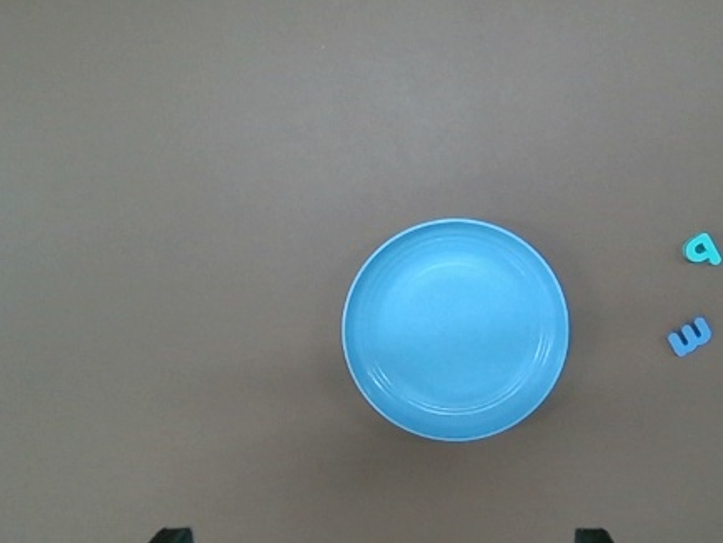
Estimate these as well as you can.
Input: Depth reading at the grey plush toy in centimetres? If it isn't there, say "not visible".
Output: not visible
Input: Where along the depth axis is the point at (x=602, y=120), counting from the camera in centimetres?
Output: Roughly 54.9 cm.
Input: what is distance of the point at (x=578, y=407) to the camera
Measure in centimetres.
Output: Roughly 57.5 cm.
